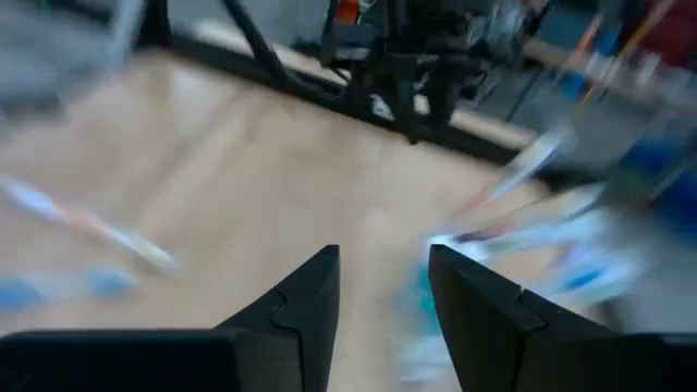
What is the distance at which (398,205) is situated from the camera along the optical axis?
0.488 metres

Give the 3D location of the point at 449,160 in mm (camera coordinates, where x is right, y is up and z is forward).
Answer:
(176, 67, 622)

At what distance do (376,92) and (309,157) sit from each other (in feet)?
0.664

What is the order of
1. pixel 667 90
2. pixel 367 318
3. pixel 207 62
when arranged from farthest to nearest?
pixel 667 90, pixel 207 62, pixel 367 318

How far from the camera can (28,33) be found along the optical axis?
0.538 meters

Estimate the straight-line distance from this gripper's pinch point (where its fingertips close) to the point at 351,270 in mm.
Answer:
281

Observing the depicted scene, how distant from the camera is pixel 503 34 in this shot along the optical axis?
0.322 meters

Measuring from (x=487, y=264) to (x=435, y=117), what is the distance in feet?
0.732

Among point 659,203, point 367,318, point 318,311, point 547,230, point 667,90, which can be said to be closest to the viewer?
point 318,311

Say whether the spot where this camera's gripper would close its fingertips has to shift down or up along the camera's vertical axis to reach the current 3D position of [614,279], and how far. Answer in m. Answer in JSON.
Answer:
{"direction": "down", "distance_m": 0.030}

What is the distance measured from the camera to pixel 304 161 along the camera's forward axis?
1.641ft

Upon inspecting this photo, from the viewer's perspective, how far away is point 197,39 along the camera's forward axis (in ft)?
2.104

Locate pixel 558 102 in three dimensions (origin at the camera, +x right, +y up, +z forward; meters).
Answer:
(2.086, 0.956, 3.497)

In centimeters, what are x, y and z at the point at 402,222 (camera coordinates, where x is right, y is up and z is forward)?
(6.9, -3.2, 46.4)

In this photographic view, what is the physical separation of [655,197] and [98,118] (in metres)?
3.115

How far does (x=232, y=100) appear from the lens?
56.3 centimetres

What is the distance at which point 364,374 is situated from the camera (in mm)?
305

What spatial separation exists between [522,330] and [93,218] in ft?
1.295

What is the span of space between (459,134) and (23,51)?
70.2 centimetres

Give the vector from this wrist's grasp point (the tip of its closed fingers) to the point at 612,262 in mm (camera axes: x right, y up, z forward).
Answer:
(154, -22, 109)

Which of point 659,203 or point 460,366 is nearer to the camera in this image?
point 460,366

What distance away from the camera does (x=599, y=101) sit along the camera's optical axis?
12.222 ft

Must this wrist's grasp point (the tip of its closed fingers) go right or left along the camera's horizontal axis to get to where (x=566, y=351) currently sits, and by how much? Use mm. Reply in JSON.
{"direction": "right", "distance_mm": 20}

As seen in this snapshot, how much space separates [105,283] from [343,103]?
1.456 feet

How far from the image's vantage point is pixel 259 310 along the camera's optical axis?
0.064m

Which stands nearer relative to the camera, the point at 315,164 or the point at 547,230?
the point at 547,230

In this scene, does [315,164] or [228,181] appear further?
[315,164]
